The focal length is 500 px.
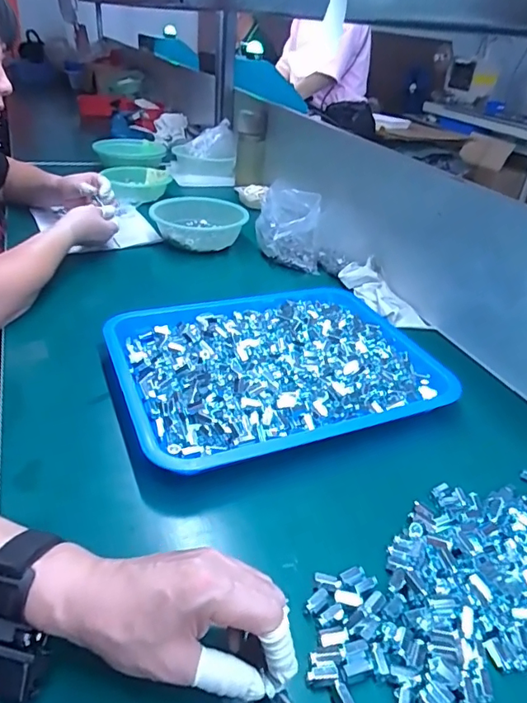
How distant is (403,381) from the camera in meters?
0.61

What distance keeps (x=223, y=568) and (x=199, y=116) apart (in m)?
1.72

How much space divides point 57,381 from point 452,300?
0.56 meters

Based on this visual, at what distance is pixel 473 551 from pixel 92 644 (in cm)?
30.4

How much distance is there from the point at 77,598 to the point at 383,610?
226 mm

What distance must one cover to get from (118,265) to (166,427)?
498 millimetres

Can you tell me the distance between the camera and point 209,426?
0.51 metres

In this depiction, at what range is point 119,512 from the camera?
0.46 metres

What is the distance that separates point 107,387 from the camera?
588 mm

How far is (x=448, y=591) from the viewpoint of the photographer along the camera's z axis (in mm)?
399

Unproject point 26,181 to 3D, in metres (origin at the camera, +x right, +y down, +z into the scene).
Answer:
(-0.490, -0.351, 1.031)

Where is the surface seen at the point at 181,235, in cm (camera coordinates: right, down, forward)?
(-15.3, -21.6, 92.6)

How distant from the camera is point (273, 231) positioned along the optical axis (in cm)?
90.7

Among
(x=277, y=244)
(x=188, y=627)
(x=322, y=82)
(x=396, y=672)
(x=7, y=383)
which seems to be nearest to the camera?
(x=188, y=627)

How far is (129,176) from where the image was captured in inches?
49.05

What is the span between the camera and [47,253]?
73.1 cm

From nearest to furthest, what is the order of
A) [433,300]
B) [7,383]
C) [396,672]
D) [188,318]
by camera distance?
[396,672]
[7,383]
[188,318]
[433,300]

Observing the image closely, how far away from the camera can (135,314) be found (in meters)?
0.68

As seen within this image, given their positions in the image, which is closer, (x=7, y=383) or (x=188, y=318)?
(x=7, y=383)

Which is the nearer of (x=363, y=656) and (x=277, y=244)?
(x=363, y=656)

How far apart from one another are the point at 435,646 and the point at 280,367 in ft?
1.02

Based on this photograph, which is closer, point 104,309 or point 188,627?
point 188,627

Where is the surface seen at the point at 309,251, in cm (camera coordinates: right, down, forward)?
(8.8, -19.1, 94.3)
